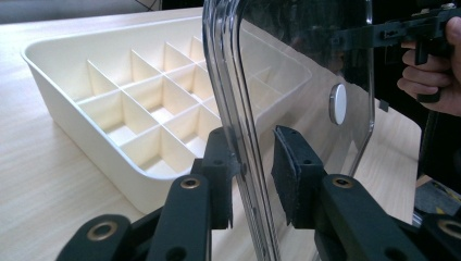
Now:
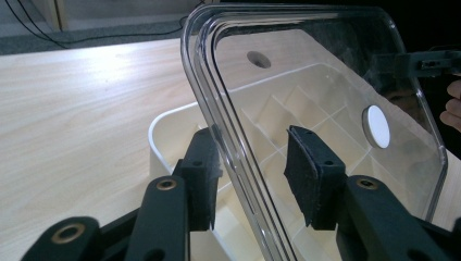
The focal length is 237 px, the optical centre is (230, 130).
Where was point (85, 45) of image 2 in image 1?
hidden
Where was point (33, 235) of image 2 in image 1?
out of view
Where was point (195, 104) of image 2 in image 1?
[73, 36]
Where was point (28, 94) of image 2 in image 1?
out of view
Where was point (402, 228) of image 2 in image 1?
on the gripper
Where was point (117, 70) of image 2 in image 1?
[26, 40]
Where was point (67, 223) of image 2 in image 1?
on the gripper
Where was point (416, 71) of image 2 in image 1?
moved
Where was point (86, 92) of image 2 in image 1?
out of view
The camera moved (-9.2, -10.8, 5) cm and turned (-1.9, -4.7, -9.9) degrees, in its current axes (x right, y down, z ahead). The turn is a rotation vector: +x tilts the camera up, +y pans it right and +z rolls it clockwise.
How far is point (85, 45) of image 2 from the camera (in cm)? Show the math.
Match in image 1: hidden, so can't triangulate
Estimated depth ≈ 121.8 cm
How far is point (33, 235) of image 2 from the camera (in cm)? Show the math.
Match in image 1: out of view, so can't triangulate
Estimated depth ≈ 17.1 cm
